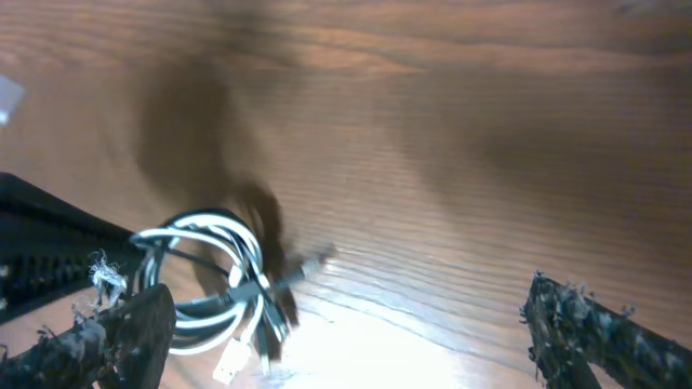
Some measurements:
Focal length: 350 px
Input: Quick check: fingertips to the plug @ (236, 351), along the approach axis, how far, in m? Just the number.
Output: 0.103
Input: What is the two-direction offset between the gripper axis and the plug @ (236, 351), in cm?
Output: 7.5 to the left, 13.1 down
